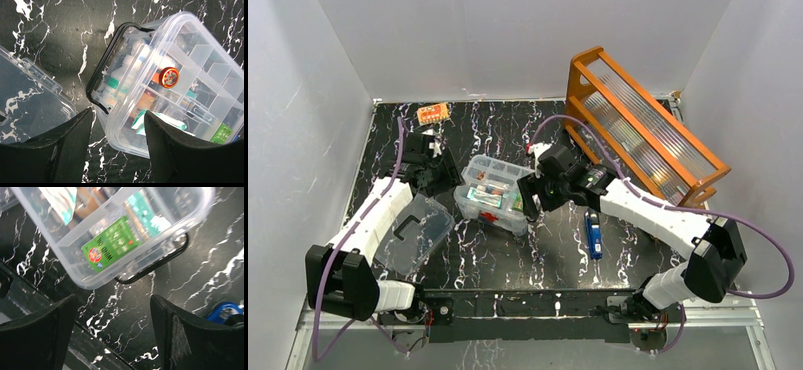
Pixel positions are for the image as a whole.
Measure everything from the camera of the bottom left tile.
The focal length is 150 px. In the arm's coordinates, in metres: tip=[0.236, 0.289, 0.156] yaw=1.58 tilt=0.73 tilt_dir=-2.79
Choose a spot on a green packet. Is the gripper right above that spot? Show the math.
Green packet: at (114, 248)
Spot straight below the gripper: (136, 274)
Gap right in the picture ≈ -0.003 m
Gap up in the picture ≈ 0.048 m
Picture right, in the arm's axes = (cos(yaw), sin(yaw)) = (cos(1.58), sin(1.58)) = (-0.009, 1.000)
Picture up, in the arm's axes = (-sin(yaw), cos(yaw)) = (-1.000, -0.009)
Move = gap right * picture right + gap up * picture up = -0.003 * (-0.009, 1.000) + 0.048 * (-1.000, -0.009) = (-0.048, -0.003) m
Goal = tip + move = (0.236, 0.289) + (-0.048, -0.003) = (0.188, 0.286) m
Distance to move = sqrt((-0.048)^2 + (-0.003)^2) = 0.048 m
Lined up (within 0.02 m)? 0.048 >= 0.02, so no
